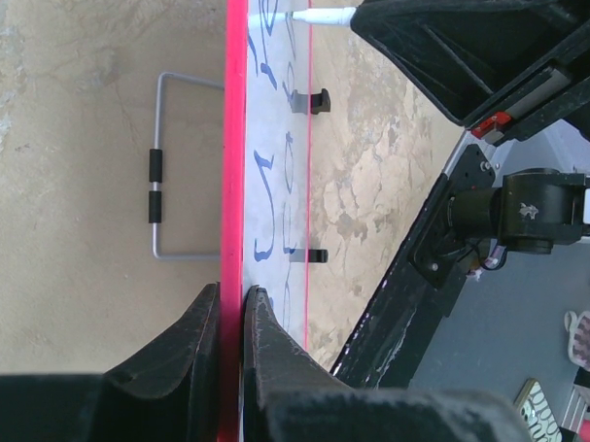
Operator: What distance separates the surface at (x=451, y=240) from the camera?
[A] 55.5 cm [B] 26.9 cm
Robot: A
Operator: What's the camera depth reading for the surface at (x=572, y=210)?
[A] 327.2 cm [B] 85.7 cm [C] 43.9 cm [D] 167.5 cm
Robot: C
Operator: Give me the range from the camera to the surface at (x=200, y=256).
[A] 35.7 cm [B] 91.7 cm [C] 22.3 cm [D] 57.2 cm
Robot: A
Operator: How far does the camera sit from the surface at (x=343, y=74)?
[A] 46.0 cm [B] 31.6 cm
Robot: A
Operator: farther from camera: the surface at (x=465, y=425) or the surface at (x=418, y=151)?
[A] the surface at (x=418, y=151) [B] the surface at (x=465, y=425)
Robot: A
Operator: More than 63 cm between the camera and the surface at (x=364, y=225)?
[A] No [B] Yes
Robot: A
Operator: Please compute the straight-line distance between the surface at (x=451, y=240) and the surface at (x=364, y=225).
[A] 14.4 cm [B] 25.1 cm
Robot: A
